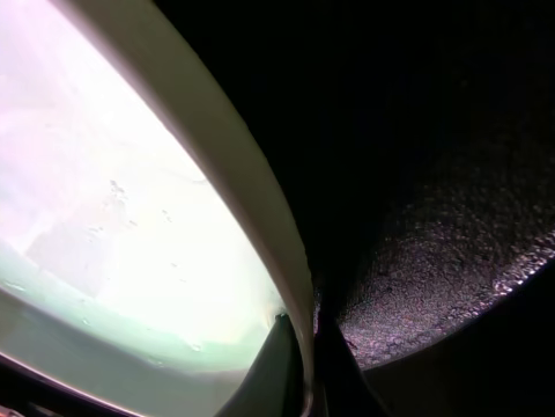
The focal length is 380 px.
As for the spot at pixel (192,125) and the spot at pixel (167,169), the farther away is the spot at pixel (167,169).
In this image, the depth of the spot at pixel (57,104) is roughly 9.1 cm.
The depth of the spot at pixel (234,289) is 11.2 cm.
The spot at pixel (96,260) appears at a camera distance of 13.2 cm.
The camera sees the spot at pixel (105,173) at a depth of 10.0 cm.
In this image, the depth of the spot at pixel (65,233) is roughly 12.8 cm.
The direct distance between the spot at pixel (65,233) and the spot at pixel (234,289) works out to 6.1 cm.
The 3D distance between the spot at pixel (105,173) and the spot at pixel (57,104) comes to 1.9 cm.
